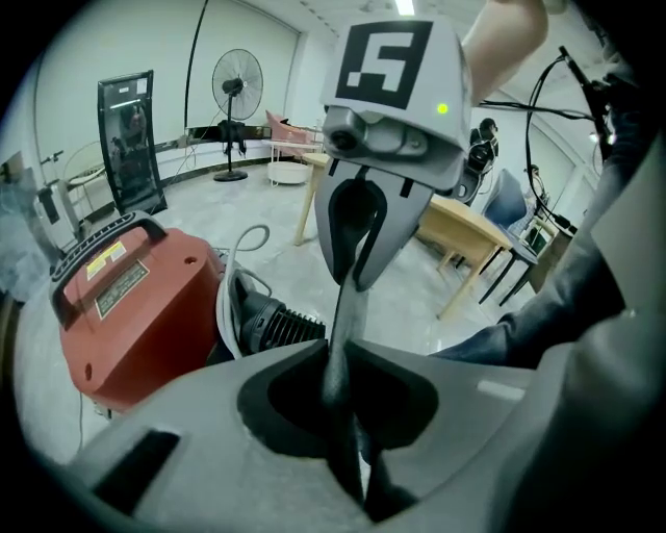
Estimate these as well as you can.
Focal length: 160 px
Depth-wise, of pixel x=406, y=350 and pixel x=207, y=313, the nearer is pixel x=207, y=313.
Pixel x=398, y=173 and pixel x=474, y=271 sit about 706 mm from each other.
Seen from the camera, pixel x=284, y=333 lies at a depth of 134 mm.
